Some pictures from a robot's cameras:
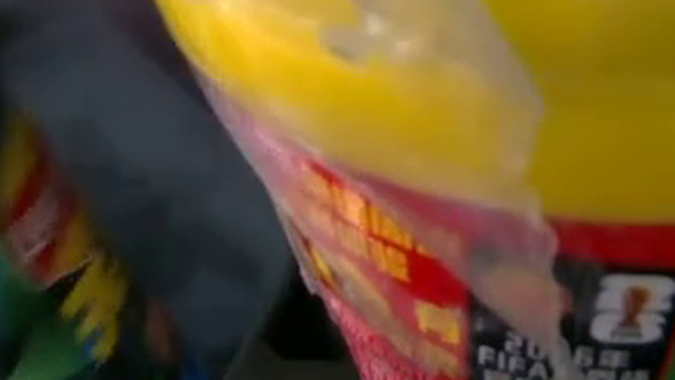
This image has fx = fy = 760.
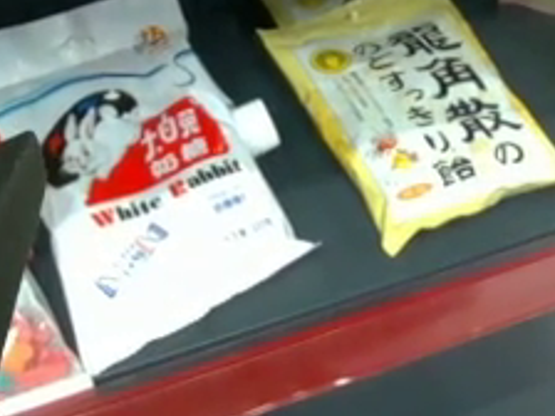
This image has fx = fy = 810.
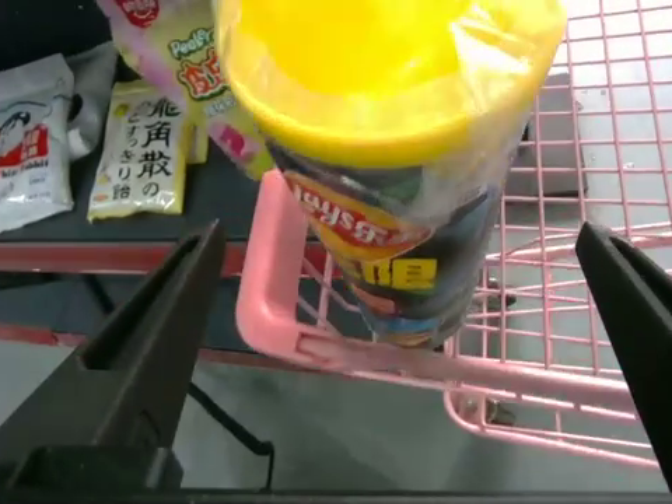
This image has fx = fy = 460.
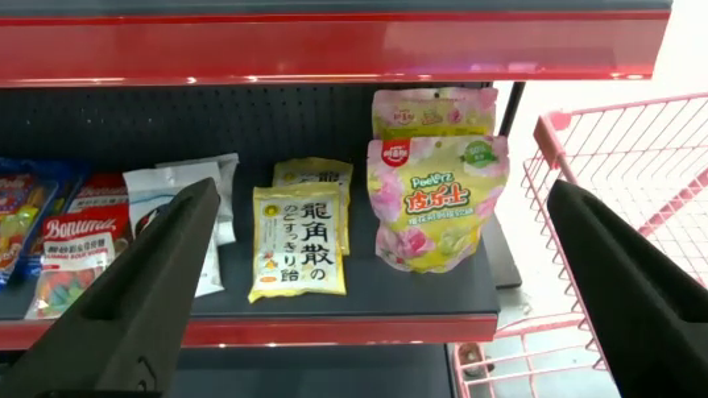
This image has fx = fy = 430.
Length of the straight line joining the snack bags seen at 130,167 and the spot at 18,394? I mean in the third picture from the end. 133 millimetres
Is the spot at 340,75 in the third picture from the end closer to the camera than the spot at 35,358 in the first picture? no
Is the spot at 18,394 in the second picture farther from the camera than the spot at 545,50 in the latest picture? yes
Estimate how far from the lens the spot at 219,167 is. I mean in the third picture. 518 millimetres
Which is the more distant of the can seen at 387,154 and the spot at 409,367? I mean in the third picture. the spot at 409,367
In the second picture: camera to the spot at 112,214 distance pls 437 millimetres
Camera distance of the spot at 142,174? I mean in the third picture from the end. 452 millimetres
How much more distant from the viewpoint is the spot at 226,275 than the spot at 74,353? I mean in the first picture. 149 millimetres
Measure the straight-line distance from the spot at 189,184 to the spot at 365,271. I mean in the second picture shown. 108 millimetres
